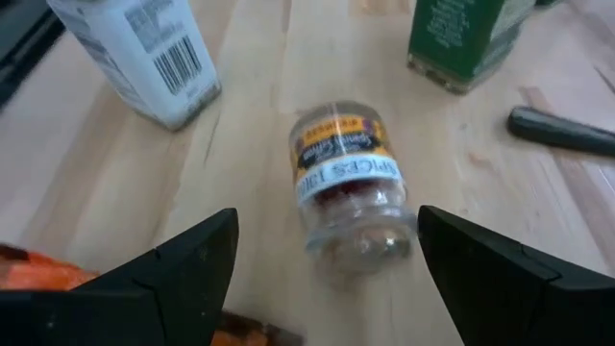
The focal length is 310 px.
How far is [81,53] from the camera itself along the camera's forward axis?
23.8 centimetres

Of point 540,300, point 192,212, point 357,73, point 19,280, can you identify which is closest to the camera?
point 540,300

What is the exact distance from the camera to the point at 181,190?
15.7 cm

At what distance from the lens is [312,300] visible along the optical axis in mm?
121

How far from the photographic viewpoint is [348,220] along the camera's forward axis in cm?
10.3

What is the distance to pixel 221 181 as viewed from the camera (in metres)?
0.157

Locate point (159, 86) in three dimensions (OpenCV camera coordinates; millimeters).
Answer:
(-71, -42, 150)

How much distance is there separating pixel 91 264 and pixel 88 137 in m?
0.083

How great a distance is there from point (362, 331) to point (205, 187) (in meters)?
0.096

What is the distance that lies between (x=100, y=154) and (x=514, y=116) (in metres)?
0.219

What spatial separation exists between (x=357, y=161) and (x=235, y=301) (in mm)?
73

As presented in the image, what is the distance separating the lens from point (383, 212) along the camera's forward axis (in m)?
0.102

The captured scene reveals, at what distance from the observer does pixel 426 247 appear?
0.110 metres

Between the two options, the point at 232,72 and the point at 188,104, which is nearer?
the point at 188,104

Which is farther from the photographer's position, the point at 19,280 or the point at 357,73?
the point at 357,73

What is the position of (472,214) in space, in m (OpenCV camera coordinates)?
(0.070, 0.018, 0.132)

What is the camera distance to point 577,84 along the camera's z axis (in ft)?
0.548

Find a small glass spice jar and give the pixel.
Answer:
[351, 183]
